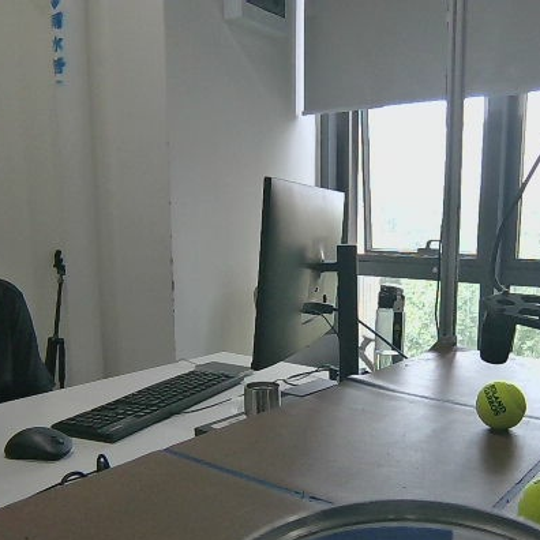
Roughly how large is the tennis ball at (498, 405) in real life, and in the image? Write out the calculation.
Real size ~ 6.6 cm
Endpoints: (476, 405), (525, 405)
Size in pixels = 525 - 476 = 49 px
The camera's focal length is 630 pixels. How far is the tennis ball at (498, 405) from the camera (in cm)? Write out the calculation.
Depth = focal length * real size / size in pixels = 630 * 6.6 / 49 = 84.9 cm
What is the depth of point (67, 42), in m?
2.388
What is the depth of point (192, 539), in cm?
56.8
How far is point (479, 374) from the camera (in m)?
1.203
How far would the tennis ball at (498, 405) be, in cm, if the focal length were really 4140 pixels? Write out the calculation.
Depth = focal length * real size / size in pixels = 4140 * 6.6 / 49 = 557.6 cm
